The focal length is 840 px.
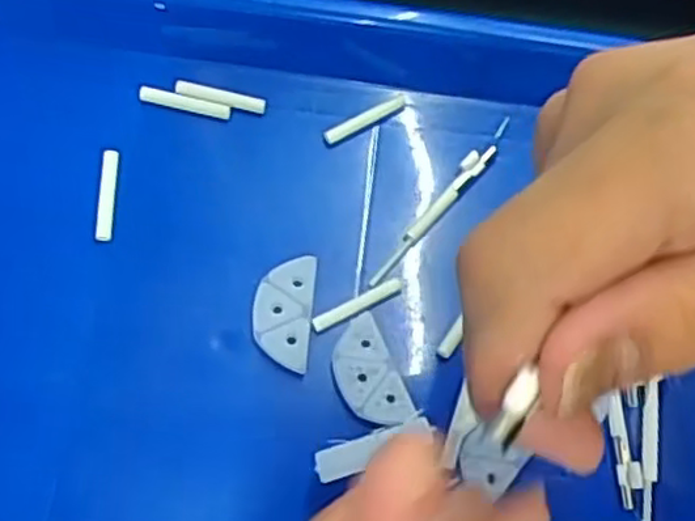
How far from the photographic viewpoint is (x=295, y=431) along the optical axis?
0.278m

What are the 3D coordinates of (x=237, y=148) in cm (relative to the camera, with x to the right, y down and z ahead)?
(-4.1, -4.1, 31.1)

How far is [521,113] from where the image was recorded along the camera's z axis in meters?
0.321

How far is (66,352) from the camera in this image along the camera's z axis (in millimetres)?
281

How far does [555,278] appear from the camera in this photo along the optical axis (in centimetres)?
13.9

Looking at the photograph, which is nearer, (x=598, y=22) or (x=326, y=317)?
(x=326, y=317)

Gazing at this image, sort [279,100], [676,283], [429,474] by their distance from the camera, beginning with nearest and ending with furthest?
[429,474] → [676,283] → [279,100]

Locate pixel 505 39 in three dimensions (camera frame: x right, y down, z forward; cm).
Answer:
(5.7, -8.0, 30.3)

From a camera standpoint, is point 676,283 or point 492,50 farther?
point 492,50

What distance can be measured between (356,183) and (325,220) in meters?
0.019

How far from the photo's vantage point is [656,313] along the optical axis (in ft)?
0.464

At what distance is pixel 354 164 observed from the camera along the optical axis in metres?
0.310

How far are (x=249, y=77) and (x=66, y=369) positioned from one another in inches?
4.91

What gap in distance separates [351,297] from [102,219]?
9.2 centimetres

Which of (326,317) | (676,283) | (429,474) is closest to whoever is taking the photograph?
(429,474)

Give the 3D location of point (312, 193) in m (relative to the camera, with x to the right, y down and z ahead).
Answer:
(-0.013, -0.025, 0.307)

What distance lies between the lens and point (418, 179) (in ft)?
1.008

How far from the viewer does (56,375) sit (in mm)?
279

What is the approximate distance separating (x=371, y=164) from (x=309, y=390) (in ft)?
0.284

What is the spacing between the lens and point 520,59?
30.7 cm

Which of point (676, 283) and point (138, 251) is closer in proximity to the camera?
point (676, 283)

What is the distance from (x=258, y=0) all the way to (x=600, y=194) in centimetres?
19.7

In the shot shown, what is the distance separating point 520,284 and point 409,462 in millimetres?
36
